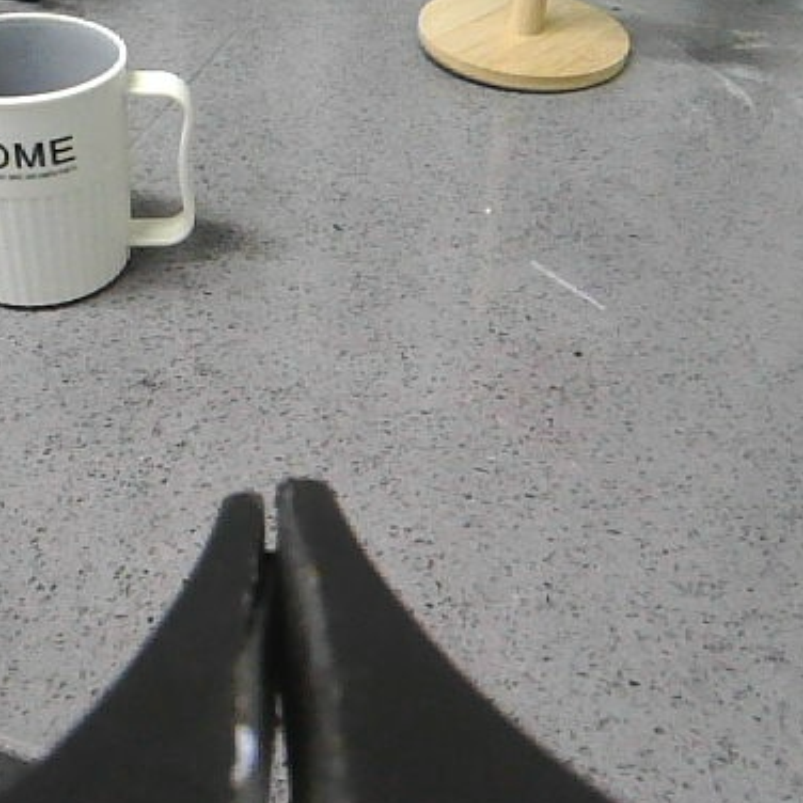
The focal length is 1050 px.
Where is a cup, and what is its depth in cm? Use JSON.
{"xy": [63, 69], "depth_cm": 43.9}
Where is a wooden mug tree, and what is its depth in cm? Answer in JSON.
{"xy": [513, 37], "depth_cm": 63.1}
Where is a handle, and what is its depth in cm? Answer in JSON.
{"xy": [171, 229], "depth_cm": 45.4}
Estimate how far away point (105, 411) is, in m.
0.384
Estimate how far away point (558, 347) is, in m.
0.419
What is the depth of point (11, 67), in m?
0.439
